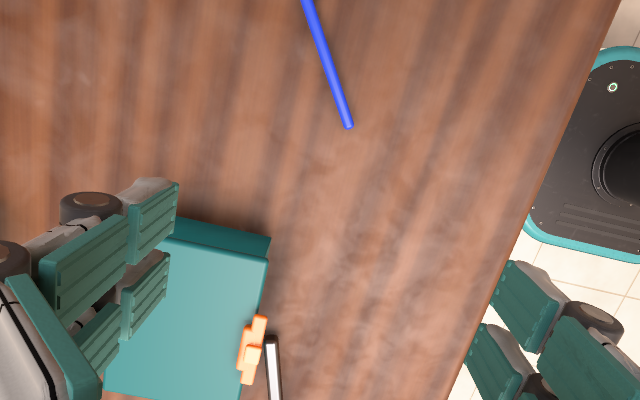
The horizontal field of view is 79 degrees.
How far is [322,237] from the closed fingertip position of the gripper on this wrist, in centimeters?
24.6

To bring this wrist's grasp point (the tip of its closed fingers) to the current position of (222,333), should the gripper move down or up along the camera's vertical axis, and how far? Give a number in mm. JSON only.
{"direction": "down", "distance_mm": 97}

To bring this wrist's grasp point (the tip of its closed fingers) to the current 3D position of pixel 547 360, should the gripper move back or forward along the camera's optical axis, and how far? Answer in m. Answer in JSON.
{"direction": "back", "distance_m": 0.036}

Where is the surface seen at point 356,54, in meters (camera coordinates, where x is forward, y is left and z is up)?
(0.337, -0.032, 0.127)

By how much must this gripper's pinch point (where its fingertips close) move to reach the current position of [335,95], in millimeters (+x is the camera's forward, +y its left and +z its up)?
(193, -9, 121)

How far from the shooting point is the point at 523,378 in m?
0.125

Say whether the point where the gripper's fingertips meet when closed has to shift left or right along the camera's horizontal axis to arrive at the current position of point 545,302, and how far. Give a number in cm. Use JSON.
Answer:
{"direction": "right", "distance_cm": 6.4}

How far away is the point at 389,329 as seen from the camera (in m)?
0.425

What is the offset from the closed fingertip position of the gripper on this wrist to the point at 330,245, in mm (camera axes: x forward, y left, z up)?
(249, -7, -17)

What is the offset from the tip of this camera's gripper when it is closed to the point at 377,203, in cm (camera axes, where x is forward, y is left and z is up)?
(23.3, -5.2, 2.6)

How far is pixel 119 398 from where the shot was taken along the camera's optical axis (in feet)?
1.528

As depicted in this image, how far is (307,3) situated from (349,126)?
10.6 cm

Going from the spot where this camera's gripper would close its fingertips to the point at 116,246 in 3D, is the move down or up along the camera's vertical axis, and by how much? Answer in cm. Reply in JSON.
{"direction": "up", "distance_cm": 1.7}

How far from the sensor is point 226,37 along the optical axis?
13.20 inches

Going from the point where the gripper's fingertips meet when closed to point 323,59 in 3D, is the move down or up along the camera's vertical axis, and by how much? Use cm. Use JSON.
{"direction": "up", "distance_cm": 14.9}

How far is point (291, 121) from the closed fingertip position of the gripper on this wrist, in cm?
23.6

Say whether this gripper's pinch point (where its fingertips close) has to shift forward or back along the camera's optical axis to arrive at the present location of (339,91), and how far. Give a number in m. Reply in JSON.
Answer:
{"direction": "forward", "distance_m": 0.191}

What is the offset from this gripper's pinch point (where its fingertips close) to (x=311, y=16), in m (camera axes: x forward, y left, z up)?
(0.173, 0.011, 0.181)
